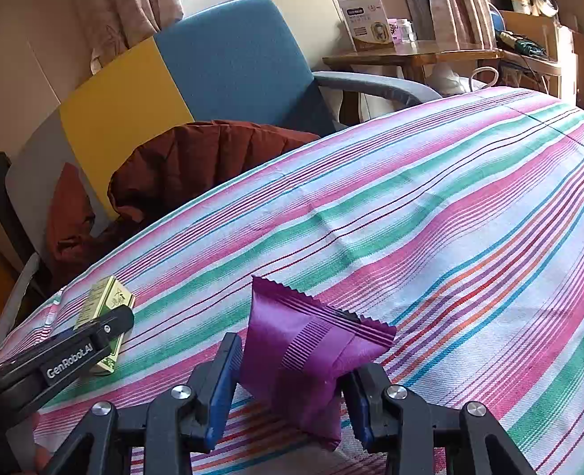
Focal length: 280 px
Prompt: Quick one: depth of pixel (374, 281)?
Response: It's roughly 5.6 in from the lens.

Prompt: what depth is pixel (164, 289) at
Response: Estimated at 7.7 in.

Prompt: i need the depth for pixel (74, 384)
Response: 5.8 in, roughly.

